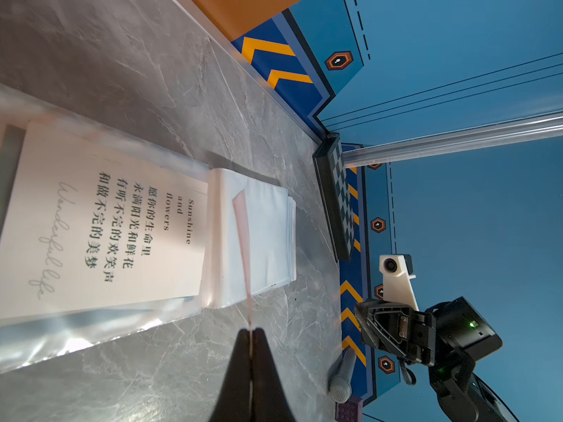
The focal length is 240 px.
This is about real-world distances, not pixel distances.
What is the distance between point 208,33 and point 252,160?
0.16 meters

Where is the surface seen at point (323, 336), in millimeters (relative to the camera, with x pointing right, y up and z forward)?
(96, -284, 591)

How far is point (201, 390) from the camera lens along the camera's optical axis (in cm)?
24.3

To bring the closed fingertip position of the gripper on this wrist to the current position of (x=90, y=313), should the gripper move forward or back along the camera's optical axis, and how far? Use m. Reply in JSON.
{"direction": "forward", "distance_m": 0.045}

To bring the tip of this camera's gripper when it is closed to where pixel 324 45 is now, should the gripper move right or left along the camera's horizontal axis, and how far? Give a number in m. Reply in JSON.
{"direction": "right", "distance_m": 0.077}

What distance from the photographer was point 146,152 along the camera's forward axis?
0.18 meters

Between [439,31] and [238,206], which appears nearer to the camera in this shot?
[238,206]

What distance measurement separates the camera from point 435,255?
733 mm

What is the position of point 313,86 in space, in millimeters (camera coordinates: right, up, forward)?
(60, 234, 482)

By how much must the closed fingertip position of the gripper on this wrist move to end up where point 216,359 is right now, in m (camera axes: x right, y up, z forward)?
(-0.064, -0.109, 0.169)

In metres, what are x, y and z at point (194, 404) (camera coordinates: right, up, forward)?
(-0.090, -0.184, 0.233)

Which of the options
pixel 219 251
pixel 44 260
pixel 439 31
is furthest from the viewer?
pixel 439 31

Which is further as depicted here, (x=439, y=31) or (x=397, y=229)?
(x=397, y=229)

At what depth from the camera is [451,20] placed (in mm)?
361

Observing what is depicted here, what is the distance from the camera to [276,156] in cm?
42.5

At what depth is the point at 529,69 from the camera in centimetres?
47.8

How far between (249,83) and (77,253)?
31.7 cm

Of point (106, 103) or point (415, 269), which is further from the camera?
point (415, 269)

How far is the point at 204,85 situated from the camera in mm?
271

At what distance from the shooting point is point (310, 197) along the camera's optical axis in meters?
0.57

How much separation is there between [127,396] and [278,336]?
0.834 feet

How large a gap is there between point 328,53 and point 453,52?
0.677ft

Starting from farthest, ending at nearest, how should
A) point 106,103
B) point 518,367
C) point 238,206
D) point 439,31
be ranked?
1. point 518,367
2. point 439,31
3. point 238,206
4. point 106,103

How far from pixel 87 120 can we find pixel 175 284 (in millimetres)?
135

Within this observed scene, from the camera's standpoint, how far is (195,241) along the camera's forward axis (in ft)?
0.72

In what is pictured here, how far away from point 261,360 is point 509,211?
32.66 inches

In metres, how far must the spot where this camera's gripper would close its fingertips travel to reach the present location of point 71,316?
0.12
